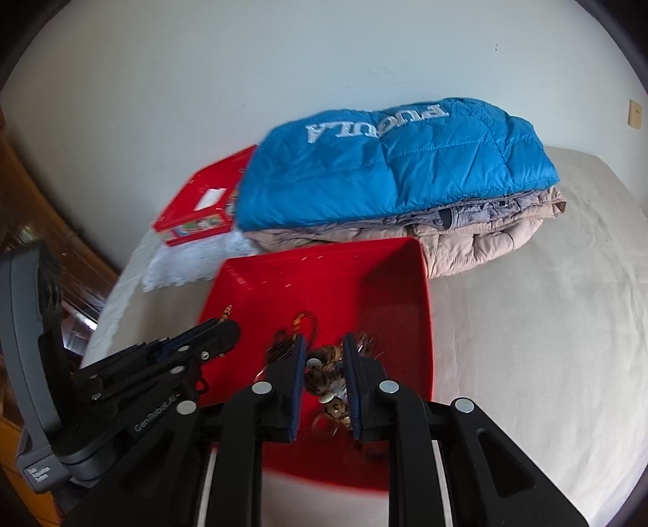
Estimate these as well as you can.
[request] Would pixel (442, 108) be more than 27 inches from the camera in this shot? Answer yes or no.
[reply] no
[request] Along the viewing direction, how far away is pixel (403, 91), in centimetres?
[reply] 38.3 centimetres
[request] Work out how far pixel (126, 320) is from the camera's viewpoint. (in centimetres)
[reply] 45.3 centimetres
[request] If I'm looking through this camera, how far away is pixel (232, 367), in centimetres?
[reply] 29.2 centimetres
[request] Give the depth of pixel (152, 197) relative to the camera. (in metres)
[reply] 0.716 metres
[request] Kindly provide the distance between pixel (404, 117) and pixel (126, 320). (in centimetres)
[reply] 70.1 centimetres
